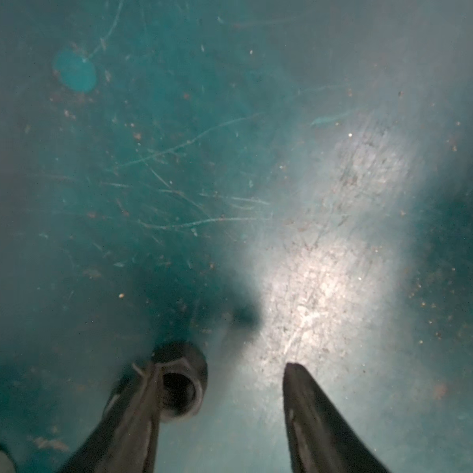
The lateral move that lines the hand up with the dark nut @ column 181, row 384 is 1.7 centimetres left.
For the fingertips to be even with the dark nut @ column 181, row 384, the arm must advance 0.5 centimetres.
